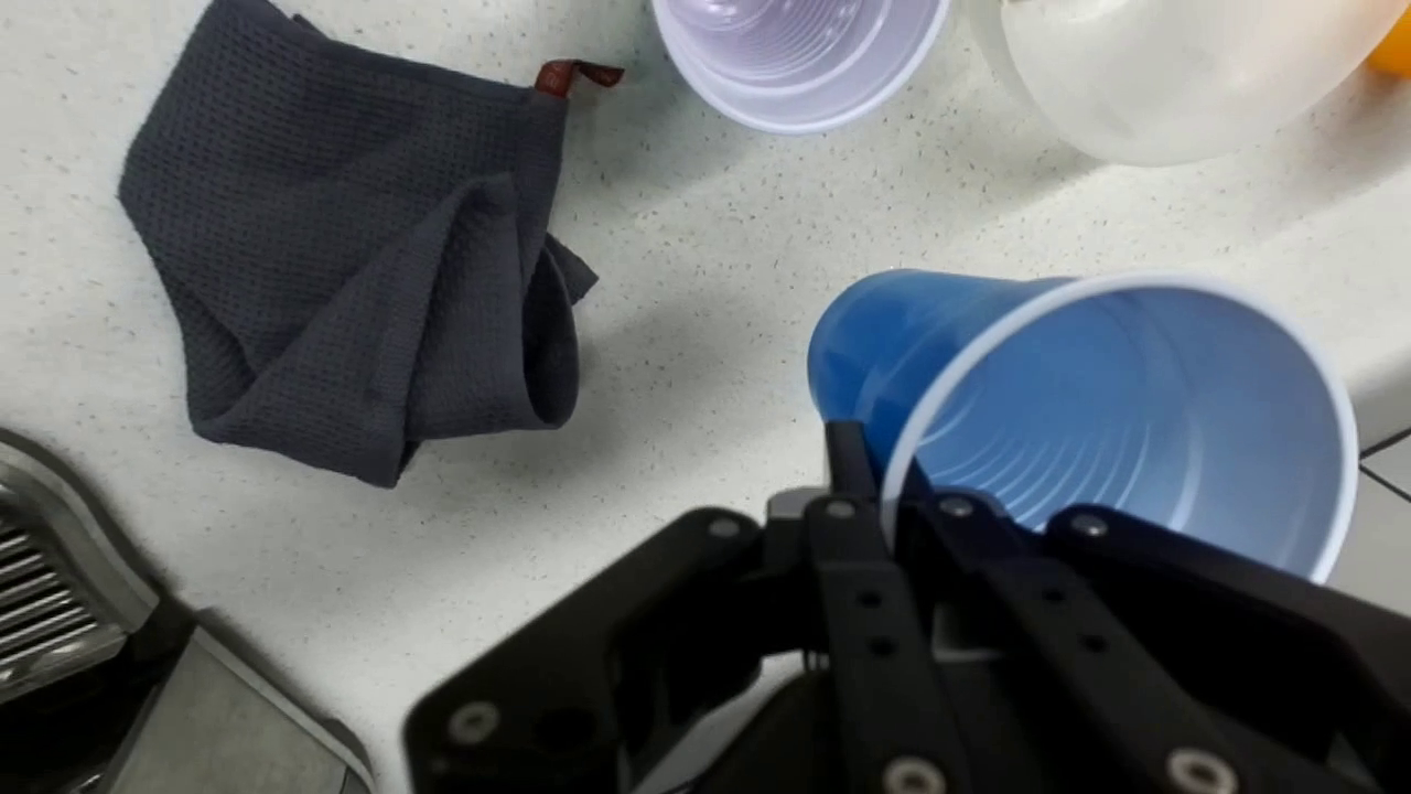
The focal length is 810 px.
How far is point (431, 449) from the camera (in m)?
0.421
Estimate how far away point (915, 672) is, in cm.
8.5
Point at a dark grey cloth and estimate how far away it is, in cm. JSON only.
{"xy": [340, 174], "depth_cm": 32.9}
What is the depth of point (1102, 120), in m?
0.391
